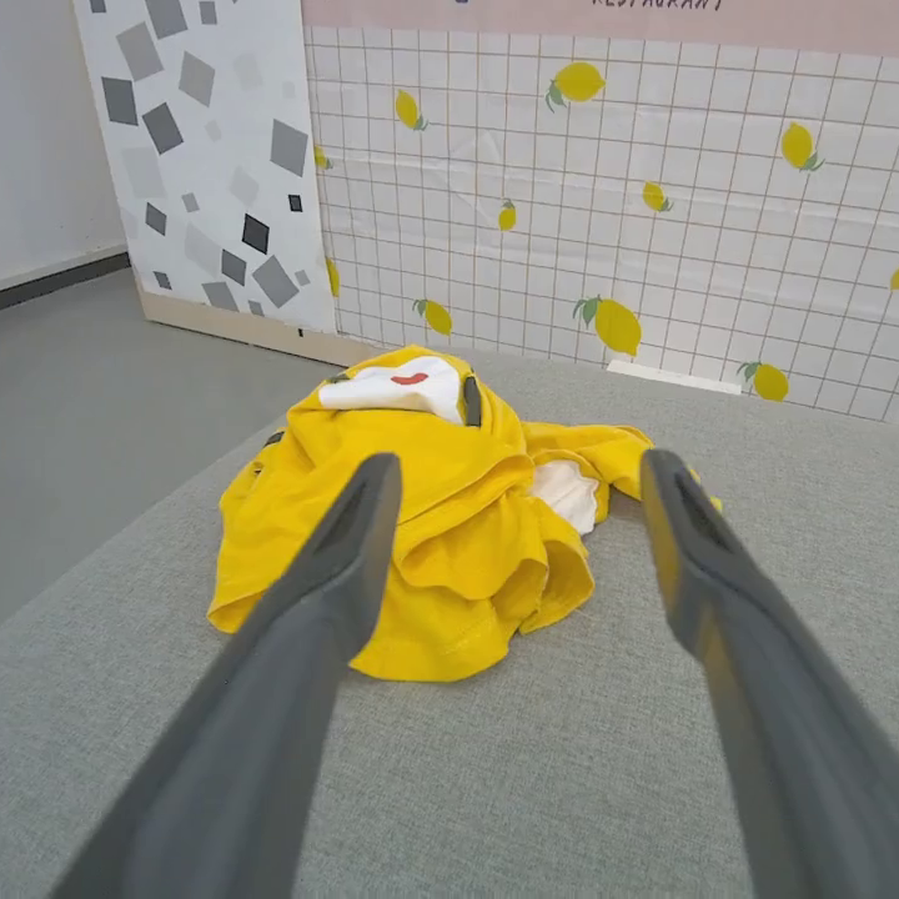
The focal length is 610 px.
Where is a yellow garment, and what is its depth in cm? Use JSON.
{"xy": [492, 578], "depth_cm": 25.4}
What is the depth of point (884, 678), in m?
0.252
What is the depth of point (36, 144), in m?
1.421
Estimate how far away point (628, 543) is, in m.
0.322
